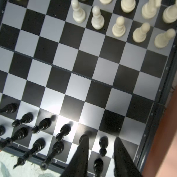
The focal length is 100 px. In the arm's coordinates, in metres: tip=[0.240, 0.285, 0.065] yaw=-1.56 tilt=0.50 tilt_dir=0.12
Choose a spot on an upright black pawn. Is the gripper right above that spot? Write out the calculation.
Upright black pawn: at (103, 147)
Spot straight below the gripper: (102, 128)
Error right in the picture ≈ 0.002 m
Error up in the picture ≈ -0.015 m
Picture right, in the arm's axes = (cos(yaw), sin(yaw)) = (cos(-1.56), sin(-1.56)) = (0.011, -1.000)
Picture up, in the arm's axes = (-sin(yaw), cos(yaw)) = (1.000, 0.011)
Move = error right × picture right + error up × picture up = 0.002 × (0.011, -1.000) + (-0.015) × (1.000, 0.011) = (-0.015, -0.002) m
Target = tip + move = (0.240, 0.285) + (-0.015, -0.002) = (0.225, 0.283) m
Length of the move = √((-0.015)² + (-0.002)²) = 0.015 m
Lined up (within 0.02 m)? 0.015 < 0.02, so yes
